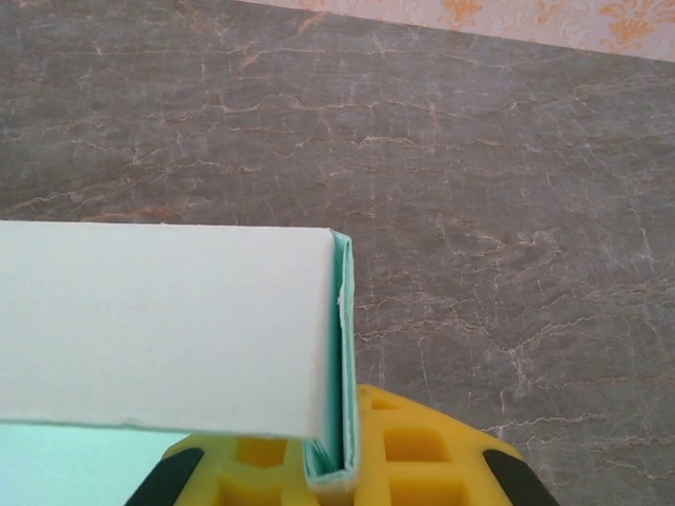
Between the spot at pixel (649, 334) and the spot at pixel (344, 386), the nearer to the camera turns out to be the spot at pixel (344, 386).
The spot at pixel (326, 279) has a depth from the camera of 2.7 inches.
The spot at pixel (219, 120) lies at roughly 12.9 inches from the camera.
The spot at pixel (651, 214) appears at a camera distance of 11.2 inches.
